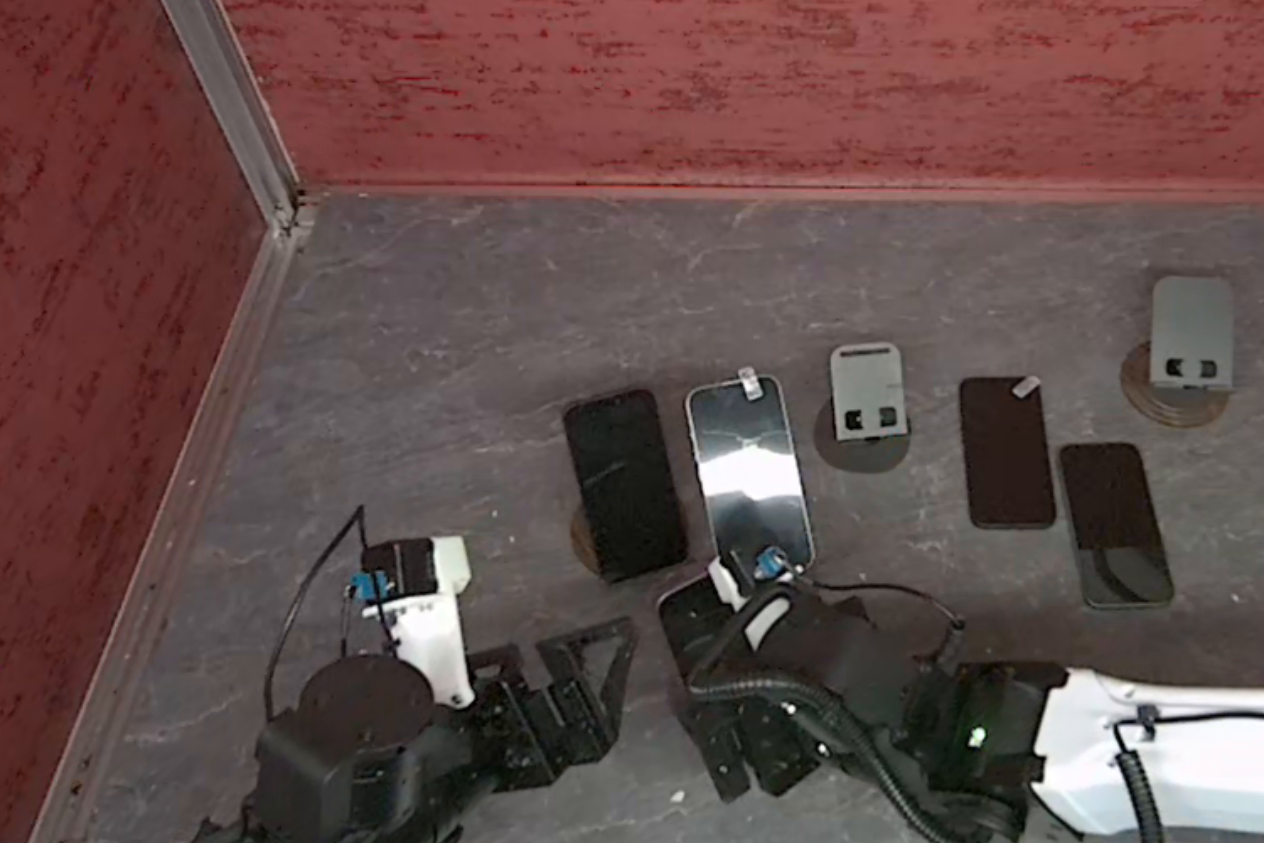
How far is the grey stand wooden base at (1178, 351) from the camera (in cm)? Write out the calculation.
Physical span ≈ 13.9 cm
Edge pixels: (1178, 272), (1178, 430)
Span in pixels = 430 − 272 = 158 px
Focal length ≈ 1220 px
Depth = focal length × physical span / span in pixels = 1220 × 13.9 / 158 = 107.3 cm
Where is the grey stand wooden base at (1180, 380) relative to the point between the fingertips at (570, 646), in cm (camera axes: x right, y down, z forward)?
45.7, -14.5, 28.8
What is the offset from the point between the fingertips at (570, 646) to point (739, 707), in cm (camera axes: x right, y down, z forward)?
10.3, 3.0, -2.2
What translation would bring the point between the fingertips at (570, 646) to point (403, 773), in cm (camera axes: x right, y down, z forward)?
-3.5, 0.2, -19.6
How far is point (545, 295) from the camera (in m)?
1.157
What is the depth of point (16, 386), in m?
0.859
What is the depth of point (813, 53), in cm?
112.5
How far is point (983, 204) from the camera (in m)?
1.233
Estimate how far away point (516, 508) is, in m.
1.013
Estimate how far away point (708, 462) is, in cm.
90.8
